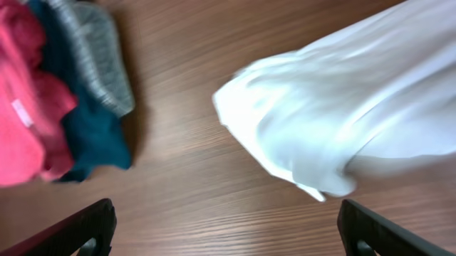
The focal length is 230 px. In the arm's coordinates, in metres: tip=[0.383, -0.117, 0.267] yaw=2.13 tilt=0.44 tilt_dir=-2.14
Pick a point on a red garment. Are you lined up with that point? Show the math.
Red garment: pixel (37, 99)
Where the gripper would land: (261, 141)
Offset right in the picture ≈ -0.267 m
Offset up in the picture ≈ 0.055 m
Picture right, in the arm's axes = (cos(yaw), sin(yaw)) = (cos(2.13), sin(2.13)) = (-0.531, 0.848)
Picture up, in the arm's axes = (-sin(yaw), cos(yaw)) = (-0.848, -0.531)
Move = offset right × picture right + offset up × picture up = -0.267 × (-0.531, 0.848) + 0.055 × (-0.848, -0.531) = (0.095, -0.256) m
Target = tip + move = (0.383, -0.117) + (0.095, -0.256) = (0.478, -0.373) m
Distance to move = √(0.095² + (-0.256)²) = 0.273 m
Lined up (within 0.02 m)? 0.273 ≥ 0.02, so no
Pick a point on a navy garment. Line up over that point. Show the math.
Navy garment: pixel (95, 139)
Where the gripper would land: (261, 141)
Offset right in the picture ≈ -0.241 m
Offset up in the picture ≈ 0.000 m
Picture right, in the arm's axes = (cos(yaw), sin(yaw)) = (cos(2.13), sin(2.13)) = (-0.531, 0.848)
Picture up, in the arm's axes = (-sin(yaw), cos(yaw)) = (-0.848, -0.531)
Move = offset right × picture right + offset up × picture up = -0.241 × (-0.531, 0.848) + 0.000 × (-0.848, -0.531) = (0.128, -0.204) m
Target = tip + move = (0.383, -0.117) + (0.128, -0.204) = (0.511, -0.321) m
Distance to move = √(0.128² + (-0.204)²) = 0.241 m
Lined up before the move (within 0.02 m)? 0.241 ≥ 0.02, so no
